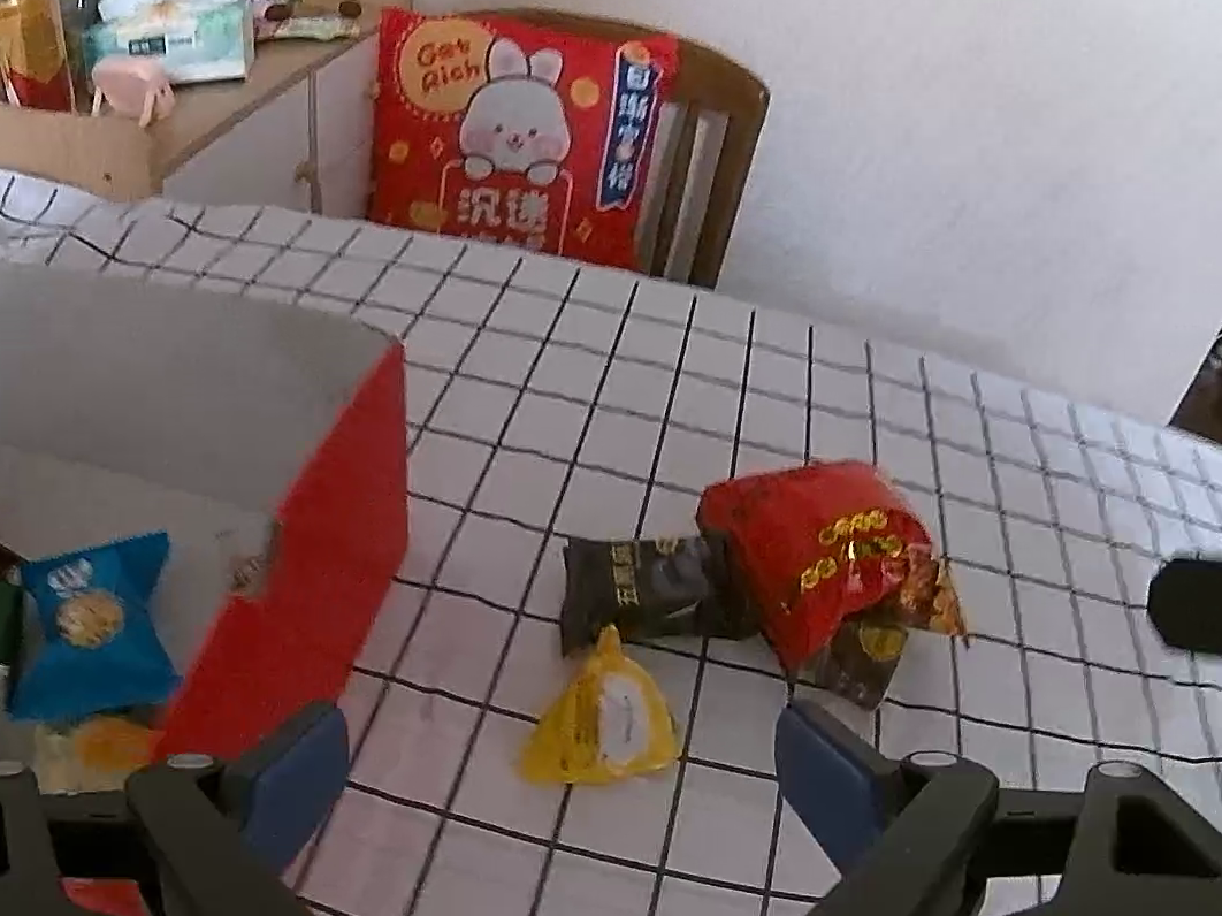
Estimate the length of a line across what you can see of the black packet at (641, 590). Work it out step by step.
True size ≈ 7.2 cm
Edge pixels: (562, 598), (743, 580)
Apparent size = √((743 - 562)² + (598 - 580)²) = 182 px
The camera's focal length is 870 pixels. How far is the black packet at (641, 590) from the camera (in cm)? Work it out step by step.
Distance from the camera = focal length · true size / apparent size = 870 · 7.2 / 182 = 34.4 cm
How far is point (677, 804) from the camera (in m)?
0.295
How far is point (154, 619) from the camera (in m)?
0.319
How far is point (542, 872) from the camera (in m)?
0.270
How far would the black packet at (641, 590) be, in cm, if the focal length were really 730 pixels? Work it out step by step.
Distance from the camera = focal length · true size / apparent size = 730 · 7.2 / 182 = 28.9 cm
